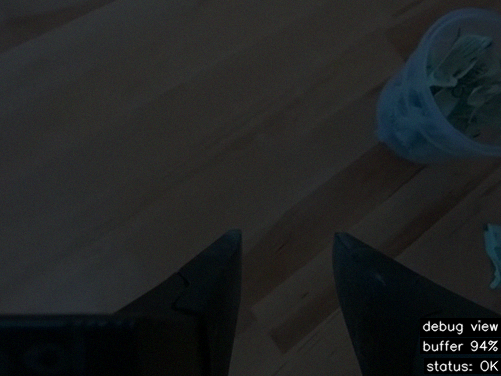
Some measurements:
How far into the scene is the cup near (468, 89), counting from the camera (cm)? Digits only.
24
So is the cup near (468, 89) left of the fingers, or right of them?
right
